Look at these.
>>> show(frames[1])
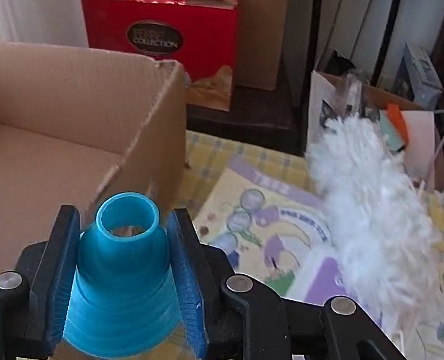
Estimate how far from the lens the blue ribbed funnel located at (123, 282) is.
0.107 meters

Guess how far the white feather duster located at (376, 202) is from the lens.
0.230 meters

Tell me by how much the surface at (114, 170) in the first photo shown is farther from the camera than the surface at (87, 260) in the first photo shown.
0.101 meters

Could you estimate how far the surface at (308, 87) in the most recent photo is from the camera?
1.000 meters

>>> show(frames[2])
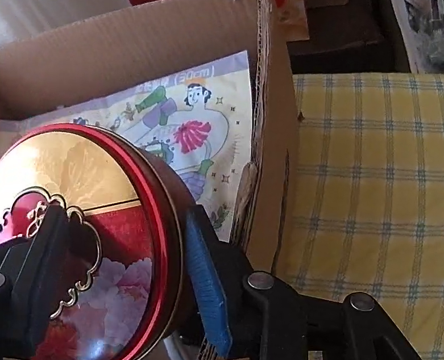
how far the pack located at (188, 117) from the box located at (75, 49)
0.127 meters

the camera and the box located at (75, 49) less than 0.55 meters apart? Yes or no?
yes

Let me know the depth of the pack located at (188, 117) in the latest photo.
0.233 meters

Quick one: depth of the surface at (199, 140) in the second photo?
0.225 meters

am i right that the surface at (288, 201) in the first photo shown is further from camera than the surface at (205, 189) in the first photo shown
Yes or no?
no

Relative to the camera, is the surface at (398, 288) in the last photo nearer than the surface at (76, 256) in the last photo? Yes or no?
no

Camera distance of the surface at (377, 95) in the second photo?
0.305 meters

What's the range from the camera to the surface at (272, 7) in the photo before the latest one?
0.651 meters

